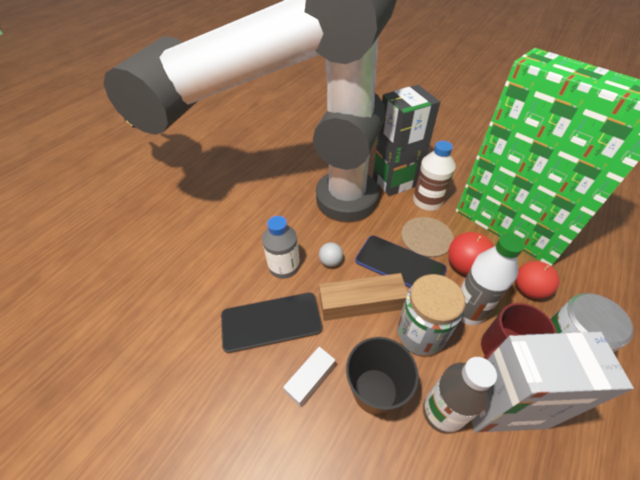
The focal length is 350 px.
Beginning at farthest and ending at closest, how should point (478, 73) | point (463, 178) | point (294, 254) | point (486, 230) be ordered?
point (478, 73) > point (463, 178) > point (486, 230) > point (294, 254)

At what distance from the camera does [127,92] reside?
0.482 metres

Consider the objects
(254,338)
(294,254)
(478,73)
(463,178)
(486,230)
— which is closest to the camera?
(254,338)

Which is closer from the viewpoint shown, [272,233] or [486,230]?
[272,233]

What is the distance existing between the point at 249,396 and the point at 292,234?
24.6 cm

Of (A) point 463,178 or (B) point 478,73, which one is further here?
(B) point 478,73

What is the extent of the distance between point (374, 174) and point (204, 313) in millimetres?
449

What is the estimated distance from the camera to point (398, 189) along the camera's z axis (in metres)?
0.741

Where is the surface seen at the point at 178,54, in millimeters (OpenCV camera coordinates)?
(-192, -250, 479)

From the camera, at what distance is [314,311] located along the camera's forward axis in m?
0.572

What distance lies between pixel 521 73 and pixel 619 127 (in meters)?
0.139

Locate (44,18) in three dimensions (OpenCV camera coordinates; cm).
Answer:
(-112.9, -90.6, 145.3)

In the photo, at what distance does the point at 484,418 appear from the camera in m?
0.433

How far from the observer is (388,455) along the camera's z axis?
0.450 m

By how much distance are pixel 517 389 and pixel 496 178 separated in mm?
371

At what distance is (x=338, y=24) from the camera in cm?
44.2

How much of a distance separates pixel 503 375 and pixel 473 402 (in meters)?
0.046

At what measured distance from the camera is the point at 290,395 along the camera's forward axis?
0.482 metres

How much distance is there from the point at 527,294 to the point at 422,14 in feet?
4.191

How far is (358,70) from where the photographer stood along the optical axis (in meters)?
0.498

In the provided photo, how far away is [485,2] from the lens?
57.26 inches

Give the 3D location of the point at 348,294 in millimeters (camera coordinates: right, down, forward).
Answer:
(44, 86, 554)
